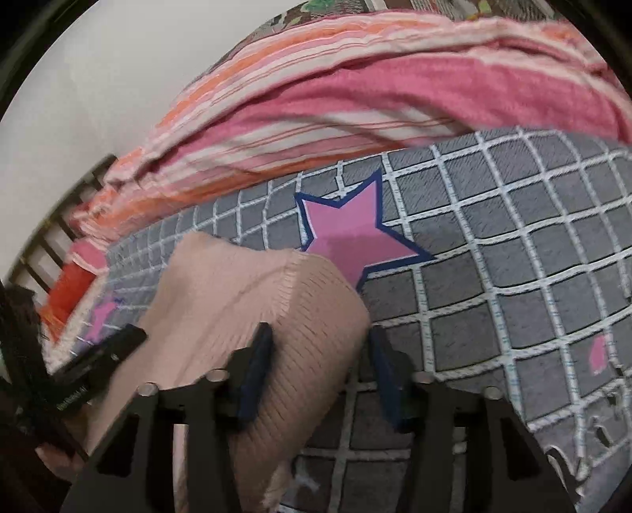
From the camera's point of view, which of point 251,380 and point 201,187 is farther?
point 201,187

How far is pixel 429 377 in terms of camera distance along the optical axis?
0.244ft

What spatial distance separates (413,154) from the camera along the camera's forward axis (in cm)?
18.0

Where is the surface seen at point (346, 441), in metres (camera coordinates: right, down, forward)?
(0.013, 0.084, 0.097)

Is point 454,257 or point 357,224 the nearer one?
point 454,257

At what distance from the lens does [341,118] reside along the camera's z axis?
20.2 cm

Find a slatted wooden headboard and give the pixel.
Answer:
(51, 245)

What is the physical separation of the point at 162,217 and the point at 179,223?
127mm

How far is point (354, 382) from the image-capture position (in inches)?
4.73

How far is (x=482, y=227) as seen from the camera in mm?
139

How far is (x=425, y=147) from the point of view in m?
0.176

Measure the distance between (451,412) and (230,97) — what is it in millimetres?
322

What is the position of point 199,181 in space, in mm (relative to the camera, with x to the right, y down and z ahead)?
(-176, -127, 307)

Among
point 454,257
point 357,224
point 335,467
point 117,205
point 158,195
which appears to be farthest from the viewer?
point 117,205

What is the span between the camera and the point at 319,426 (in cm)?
10.9

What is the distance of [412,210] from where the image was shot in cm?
17.3

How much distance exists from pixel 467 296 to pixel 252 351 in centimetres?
11.8

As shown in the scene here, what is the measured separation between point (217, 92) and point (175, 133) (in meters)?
0.094
